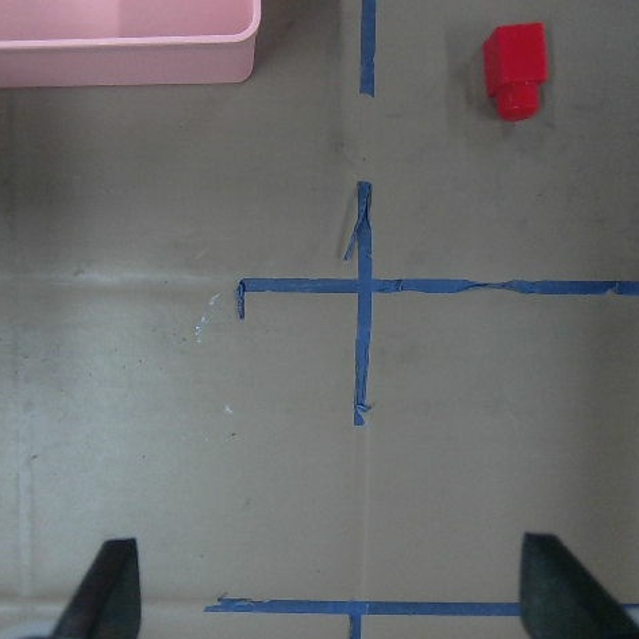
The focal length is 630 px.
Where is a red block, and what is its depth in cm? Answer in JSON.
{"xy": [515, 68], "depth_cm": 40.6}
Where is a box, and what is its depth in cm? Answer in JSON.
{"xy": [47, 62], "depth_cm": 37.3}
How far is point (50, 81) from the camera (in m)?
0.422
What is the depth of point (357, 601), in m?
0.472
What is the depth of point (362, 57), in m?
0.436
